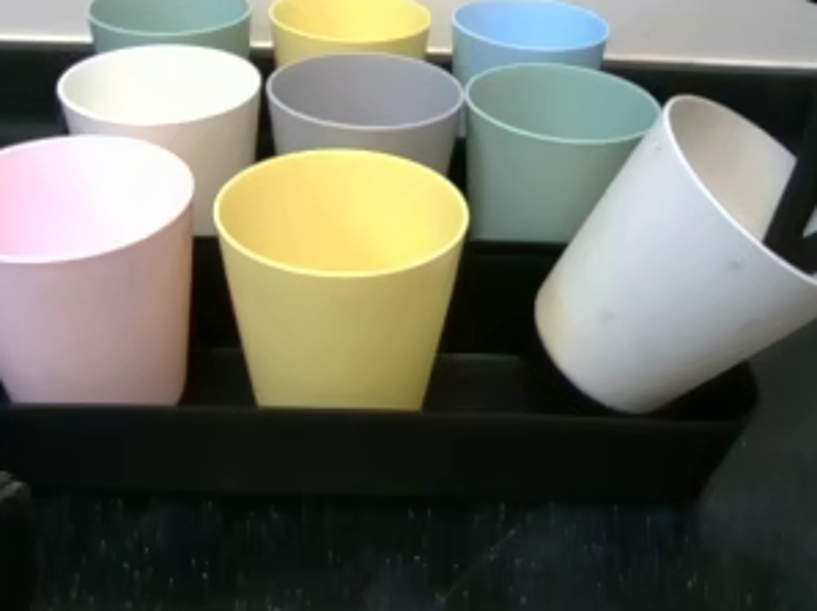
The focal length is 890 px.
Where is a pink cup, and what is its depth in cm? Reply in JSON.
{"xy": [67, 269], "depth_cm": 23.9}
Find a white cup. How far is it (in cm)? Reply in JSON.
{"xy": [667, 300], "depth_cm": 25.0}
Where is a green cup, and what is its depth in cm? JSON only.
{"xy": [560, 146], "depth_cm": 31.7}
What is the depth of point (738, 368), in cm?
28.7
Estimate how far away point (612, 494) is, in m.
0.286
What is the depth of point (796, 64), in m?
0.502
